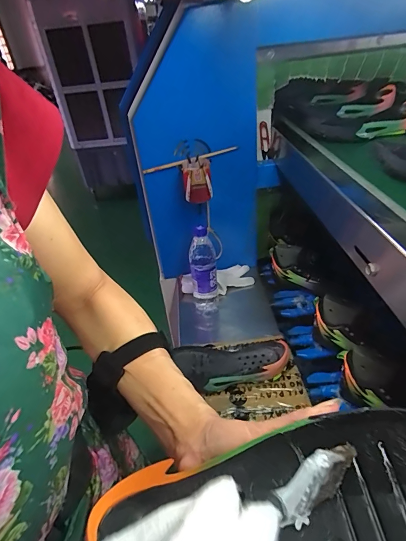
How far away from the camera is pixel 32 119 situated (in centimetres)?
25.2

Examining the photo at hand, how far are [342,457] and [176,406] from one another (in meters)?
0.15

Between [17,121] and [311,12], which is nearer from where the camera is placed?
[17,121]

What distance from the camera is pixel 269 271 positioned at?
1041 mm

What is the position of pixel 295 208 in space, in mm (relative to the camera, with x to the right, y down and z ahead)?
(261, -173, 974)

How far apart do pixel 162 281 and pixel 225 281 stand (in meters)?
0.20

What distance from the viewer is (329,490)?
20.4 centimetres

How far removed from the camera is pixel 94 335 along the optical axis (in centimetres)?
37.7

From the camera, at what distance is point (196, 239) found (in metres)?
0.82

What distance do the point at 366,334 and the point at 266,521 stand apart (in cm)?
61.7

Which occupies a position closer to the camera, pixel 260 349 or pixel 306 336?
pixel 260 349

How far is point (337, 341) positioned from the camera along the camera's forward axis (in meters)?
0.75

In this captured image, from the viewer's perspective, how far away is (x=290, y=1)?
0.67m

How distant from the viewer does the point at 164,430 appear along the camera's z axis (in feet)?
1.00

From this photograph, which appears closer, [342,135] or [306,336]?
[342,135]

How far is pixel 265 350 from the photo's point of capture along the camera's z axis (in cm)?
73.6

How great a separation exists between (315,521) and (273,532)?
4.5 cm

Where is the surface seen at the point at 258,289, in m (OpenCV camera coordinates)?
(0.154, 0.054, 0.962)

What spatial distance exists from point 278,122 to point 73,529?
0.90 m

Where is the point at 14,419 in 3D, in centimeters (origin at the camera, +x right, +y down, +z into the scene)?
(-10.4, 8.3, 19.3)

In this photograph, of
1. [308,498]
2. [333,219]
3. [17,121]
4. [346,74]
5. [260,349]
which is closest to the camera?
[308,498]

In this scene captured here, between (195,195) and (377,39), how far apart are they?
0.51 metres

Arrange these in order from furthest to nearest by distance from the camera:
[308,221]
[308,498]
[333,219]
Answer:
1. [308,221]
2. [333,219]
3. [308,498]
